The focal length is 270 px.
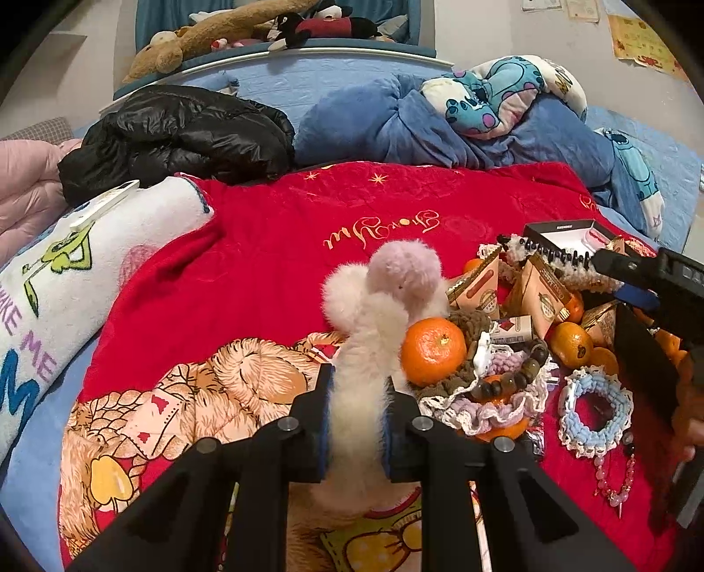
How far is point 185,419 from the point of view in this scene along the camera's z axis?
0.378 feet

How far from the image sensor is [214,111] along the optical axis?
0.458 m

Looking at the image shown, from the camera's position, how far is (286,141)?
23.08 inches

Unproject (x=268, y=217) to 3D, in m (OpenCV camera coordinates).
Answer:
(-0.127, -0.127, 0.378)

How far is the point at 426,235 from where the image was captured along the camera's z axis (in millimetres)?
327

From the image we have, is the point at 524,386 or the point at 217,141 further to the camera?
the point at 217,141

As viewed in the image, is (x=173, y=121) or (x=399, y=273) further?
(x=173, y=121)

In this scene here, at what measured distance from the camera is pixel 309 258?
0.290 metres

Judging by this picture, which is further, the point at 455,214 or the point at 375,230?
the point at 455,214

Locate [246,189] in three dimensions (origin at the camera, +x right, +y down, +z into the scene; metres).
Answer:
(-0.211, -0.225, 0.475)

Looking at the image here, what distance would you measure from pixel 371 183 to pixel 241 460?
489 millimetres

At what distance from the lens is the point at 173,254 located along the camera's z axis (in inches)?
10.14

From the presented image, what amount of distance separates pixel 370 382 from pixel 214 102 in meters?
0.737

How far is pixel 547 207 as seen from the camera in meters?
0.398

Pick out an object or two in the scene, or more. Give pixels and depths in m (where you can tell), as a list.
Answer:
- fluffy pink-and-cream plush toy (387,299)
- bead bracelet (614,480)
- black puffer jacket (176,137): 0.412 m
- white printed pillow (66,282)
- red blanket (273,247): 0.311 m

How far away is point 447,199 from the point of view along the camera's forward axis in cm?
41.1

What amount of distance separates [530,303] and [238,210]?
43.5 centimetres

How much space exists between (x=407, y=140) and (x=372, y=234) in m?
0.394
